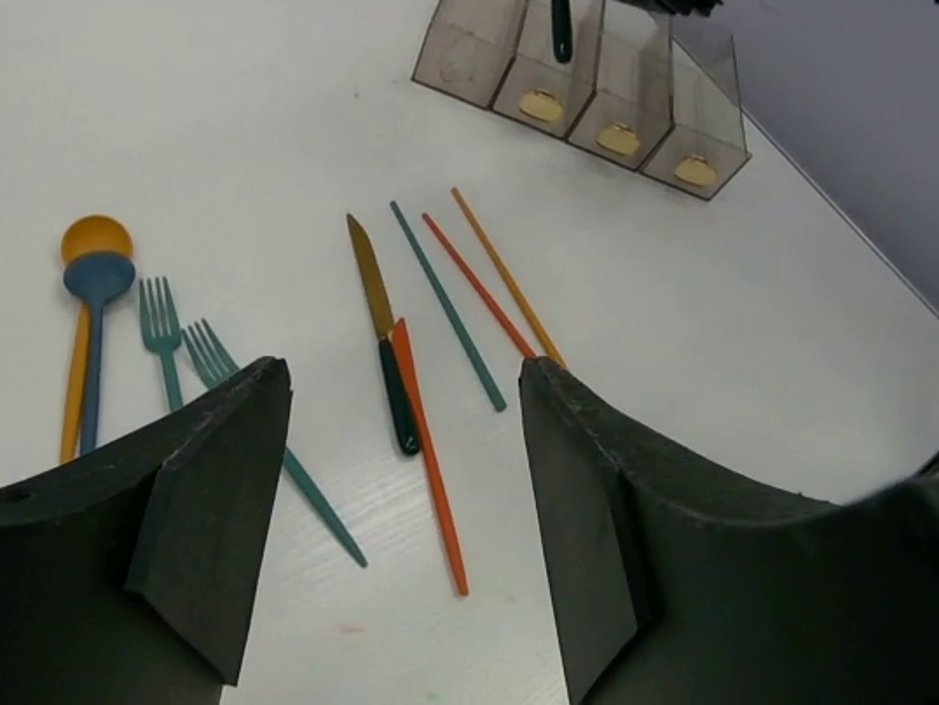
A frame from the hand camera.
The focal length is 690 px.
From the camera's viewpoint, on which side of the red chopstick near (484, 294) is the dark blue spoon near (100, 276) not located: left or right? right
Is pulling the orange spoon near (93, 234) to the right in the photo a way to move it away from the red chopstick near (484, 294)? no
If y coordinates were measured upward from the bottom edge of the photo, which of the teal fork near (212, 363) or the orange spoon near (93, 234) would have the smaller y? the teal fork
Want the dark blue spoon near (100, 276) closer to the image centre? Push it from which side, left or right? left
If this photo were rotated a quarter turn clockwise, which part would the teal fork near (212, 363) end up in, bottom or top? top
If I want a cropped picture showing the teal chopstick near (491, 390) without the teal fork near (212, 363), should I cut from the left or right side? left
